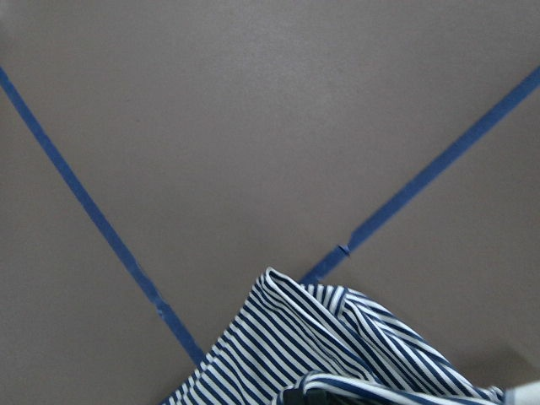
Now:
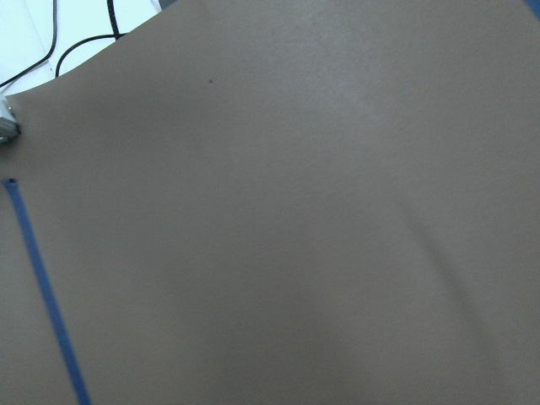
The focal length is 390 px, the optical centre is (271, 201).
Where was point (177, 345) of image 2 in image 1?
[159, 137]
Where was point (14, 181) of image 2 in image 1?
out of view
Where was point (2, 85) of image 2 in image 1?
out of view
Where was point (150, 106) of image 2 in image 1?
out of view
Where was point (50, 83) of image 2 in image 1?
out of view
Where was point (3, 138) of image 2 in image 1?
out of view
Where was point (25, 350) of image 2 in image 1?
[27, 189]
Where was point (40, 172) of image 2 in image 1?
[16, 46]
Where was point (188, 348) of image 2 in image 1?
[169, 136]
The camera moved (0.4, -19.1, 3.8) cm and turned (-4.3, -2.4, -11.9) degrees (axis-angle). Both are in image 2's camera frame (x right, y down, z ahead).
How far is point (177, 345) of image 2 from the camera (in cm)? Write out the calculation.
Same point in image 1: (159, 137)
Lens distortion: small
Without the rotation = (159, 137) rotated by (4.3, 2.4, 11.9) degrees = (193, 87)
Parallax in y = 87 - 345 = -258 px
Pixels from centre = 87 - 201 = -114 px
Depth = (focal length * move down - pixels from centre * move ahead) / parallax = (390 * (-19.1) - (-114) * 3.8) / (-258) = (-7449 - (-433.2)) / (-258) = -7015.8 / (-258) = 27.2 cm
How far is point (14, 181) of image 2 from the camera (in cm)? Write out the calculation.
Same point in image 1: out of view, so can't triangulate
Estimated depth ~ 32.2 cm
